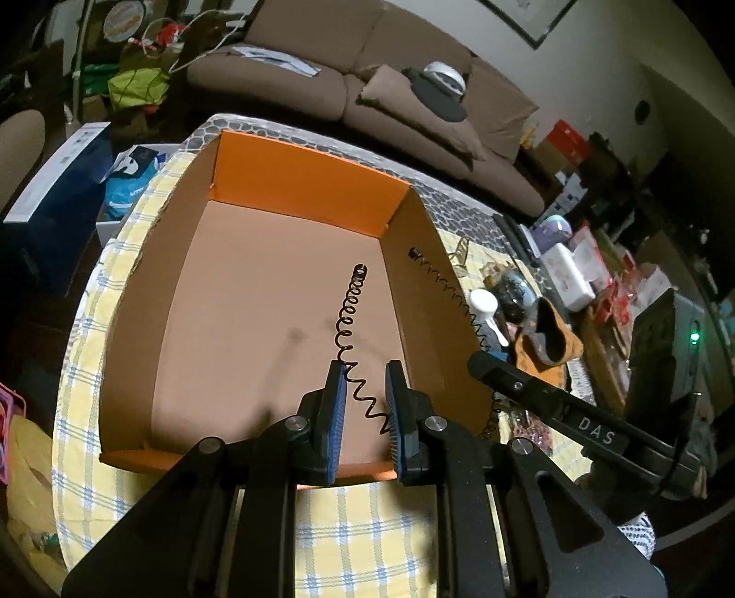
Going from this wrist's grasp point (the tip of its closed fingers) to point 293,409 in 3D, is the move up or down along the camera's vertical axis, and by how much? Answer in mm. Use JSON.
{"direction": "down", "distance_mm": 55}

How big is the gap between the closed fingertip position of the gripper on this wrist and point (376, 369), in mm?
143

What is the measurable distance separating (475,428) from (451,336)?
0.085m

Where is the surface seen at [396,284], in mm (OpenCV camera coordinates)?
(37, -15, 332)

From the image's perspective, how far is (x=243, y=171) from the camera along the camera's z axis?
10.60 inches

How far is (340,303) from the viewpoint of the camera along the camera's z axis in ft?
0.962

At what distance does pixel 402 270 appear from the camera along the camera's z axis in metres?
0.324

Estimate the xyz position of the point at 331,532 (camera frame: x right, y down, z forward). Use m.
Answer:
(-0.026, 0.183, 0.163)

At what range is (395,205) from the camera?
0.343 meters

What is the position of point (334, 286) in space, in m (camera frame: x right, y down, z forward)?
(-0.033, -0.011, 0.303)

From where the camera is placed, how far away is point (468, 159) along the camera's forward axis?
3.454 feet

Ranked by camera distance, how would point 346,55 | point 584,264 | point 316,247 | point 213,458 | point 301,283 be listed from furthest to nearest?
point 346,55
point 584,264
point 316,247
point 301,283
point 213,458

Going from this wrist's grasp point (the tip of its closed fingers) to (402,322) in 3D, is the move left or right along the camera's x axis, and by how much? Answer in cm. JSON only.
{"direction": "right", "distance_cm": 4.1}

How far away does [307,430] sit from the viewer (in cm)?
7.8

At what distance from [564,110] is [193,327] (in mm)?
2721

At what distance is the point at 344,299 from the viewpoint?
29.5 cm

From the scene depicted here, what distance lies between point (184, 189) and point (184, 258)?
7.5 cm

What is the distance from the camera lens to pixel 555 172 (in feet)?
5.496

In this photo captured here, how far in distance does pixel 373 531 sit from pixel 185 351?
0.212m

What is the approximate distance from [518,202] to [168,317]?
5.125ft

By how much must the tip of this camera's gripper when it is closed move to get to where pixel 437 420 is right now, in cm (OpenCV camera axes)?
(2.3, 0.4, -4.9)

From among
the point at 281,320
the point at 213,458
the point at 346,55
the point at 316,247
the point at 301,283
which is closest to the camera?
the point at 213,458

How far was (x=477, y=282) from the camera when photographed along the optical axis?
0.459 m

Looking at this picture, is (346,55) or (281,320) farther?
(346,55)

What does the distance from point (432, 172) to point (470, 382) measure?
105.3cm

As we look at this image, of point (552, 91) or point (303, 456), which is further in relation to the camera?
point (552, 91)

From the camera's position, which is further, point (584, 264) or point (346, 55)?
point (346, 55)
